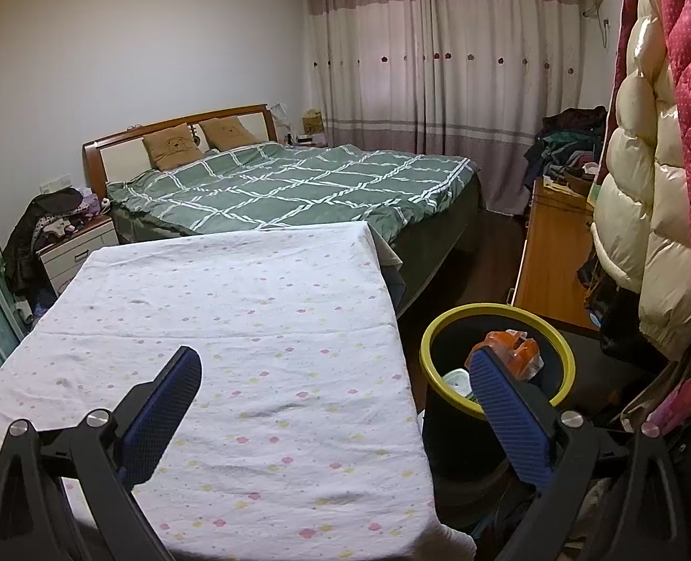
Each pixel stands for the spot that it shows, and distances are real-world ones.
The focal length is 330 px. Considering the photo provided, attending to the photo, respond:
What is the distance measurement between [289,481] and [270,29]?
12.510ft

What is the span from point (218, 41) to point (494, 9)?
258.1 cm

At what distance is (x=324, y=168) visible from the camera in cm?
199.9

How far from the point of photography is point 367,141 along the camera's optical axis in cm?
322.9

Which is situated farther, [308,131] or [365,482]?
[308,131]

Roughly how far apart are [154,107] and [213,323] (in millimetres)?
2598

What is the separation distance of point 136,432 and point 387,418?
261 millimetres

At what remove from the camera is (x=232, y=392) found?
1.053 feet

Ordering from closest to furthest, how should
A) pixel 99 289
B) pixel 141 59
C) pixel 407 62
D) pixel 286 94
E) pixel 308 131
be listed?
pixel 99 289 < pixel 141 59 < pixel 407 62 < pixel 286 94 < pixel 308 131

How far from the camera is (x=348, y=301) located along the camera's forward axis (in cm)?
46.0

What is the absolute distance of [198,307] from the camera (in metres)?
0.456

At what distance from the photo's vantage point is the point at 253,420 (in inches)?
11.41

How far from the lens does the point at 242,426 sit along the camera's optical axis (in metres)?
0.283

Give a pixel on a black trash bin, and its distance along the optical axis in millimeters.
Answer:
(449, 422), 395 millimeters

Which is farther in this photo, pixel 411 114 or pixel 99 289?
pixel 411 114

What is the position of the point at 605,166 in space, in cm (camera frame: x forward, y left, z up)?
(51.0, -57.3, 23.4)

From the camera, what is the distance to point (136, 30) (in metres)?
1.619

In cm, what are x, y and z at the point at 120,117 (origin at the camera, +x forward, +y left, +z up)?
(184.9, 174.8, 124.1)
